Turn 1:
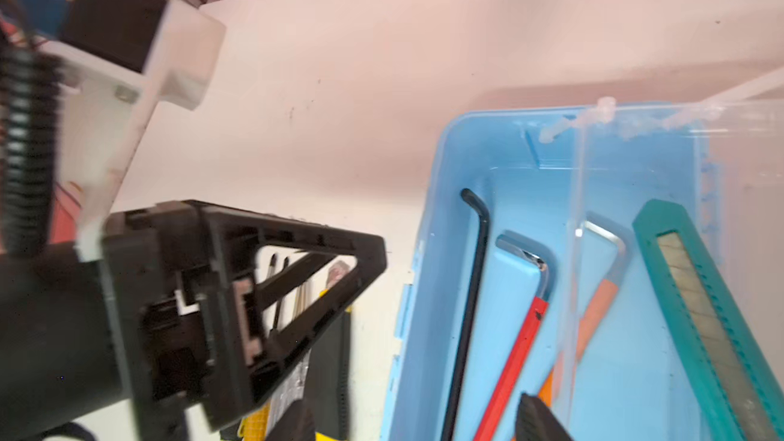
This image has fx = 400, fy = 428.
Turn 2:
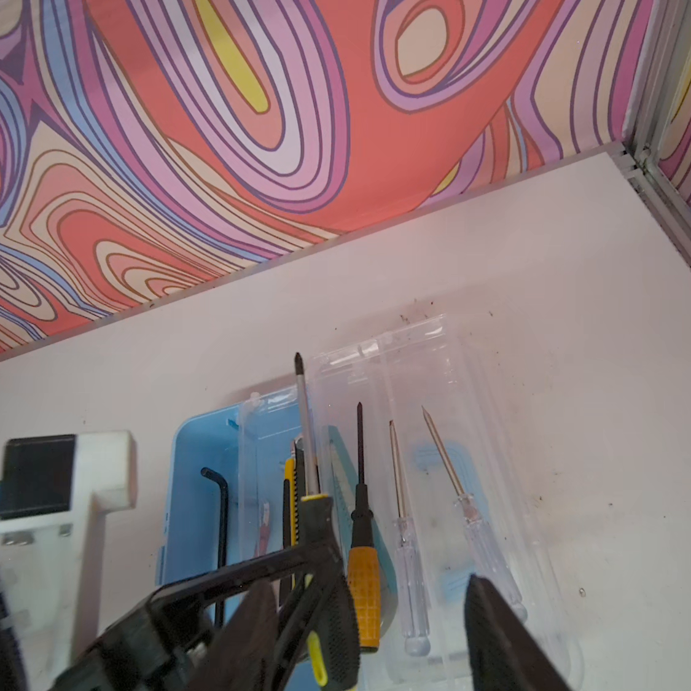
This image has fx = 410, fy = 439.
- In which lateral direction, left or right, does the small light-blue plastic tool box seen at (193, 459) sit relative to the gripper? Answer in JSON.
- {"value": "left"}
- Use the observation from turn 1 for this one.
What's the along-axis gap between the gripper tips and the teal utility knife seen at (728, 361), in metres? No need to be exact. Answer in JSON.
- {"value_m": 0.06}
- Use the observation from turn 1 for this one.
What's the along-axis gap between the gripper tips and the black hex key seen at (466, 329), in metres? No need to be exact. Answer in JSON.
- {"value_m": 0.16}
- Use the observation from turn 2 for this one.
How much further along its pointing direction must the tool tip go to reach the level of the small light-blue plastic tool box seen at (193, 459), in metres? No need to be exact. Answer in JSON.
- {"value_m": 0.30}
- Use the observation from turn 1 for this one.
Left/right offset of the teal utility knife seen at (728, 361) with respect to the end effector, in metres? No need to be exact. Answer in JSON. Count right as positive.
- {"right_m": 0.13}
